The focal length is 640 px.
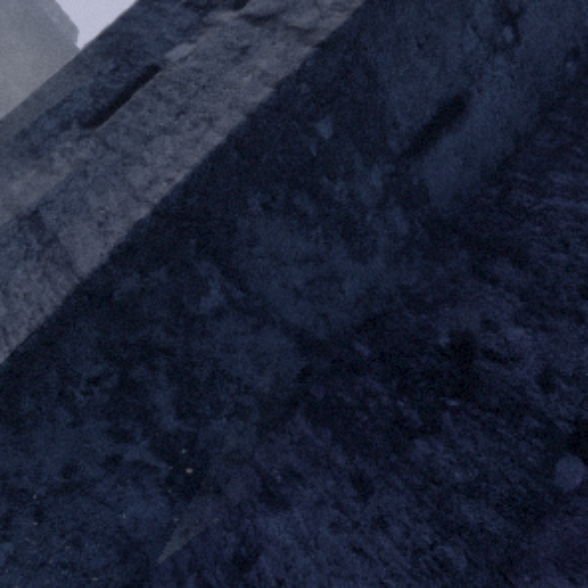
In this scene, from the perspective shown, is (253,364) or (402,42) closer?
(402,42)

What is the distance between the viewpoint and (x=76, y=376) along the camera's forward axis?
14.0ft

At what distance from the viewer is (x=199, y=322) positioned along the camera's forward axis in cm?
471

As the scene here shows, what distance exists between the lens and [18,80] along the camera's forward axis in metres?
23.9

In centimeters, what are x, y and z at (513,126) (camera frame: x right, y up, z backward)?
(202, 160, -602)

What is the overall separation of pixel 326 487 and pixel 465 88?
342 centimetres

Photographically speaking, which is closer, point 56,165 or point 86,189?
point 86,189

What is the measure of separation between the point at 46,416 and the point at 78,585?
5.28ft

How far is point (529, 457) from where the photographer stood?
4789 mm

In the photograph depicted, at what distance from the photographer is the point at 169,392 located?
190 inches

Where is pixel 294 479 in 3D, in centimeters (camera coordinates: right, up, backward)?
(-3, -140, -545)

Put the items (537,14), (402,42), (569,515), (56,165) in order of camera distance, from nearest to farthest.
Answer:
(569,515)
(402,42)
(56,165)
(537,14)

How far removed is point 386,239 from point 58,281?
110 inches

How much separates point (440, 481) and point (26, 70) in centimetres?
2533

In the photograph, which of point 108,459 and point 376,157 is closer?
point 108,459

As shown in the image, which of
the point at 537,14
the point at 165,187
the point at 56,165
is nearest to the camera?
the point at 165,187

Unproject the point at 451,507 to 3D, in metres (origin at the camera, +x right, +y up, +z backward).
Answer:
(1.03, -1.37, -4.84)

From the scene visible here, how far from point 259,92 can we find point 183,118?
25.6 inches

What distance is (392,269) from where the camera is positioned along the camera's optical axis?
5.82 meters

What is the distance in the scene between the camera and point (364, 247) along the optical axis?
5.47 meters

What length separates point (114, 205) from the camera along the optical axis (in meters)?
4.30

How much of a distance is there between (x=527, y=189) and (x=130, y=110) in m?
3.63

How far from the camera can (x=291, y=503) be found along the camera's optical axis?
17.6ft
